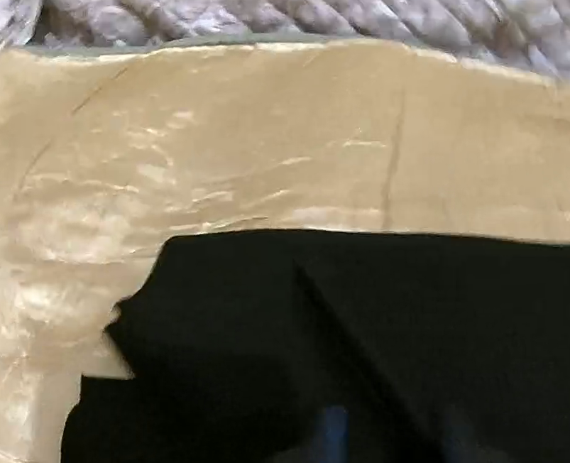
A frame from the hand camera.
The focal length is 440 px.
(1) Please report the distance between the lens and the spot at pixel (210,302).
Solution: 155 millimeters
(2) How far does the spot at pixel (402,404) lie from the point of view of this shot?
Solution: 113 millimeters
(3) Distance of the spot at pixel (528,236) from the lens?
Solution: 155 millimeters
(4) Which one's further back, the spot at pixel (282,383) or the spot at pixel (228,90)?
Solution: the spot at pixel (228,90)
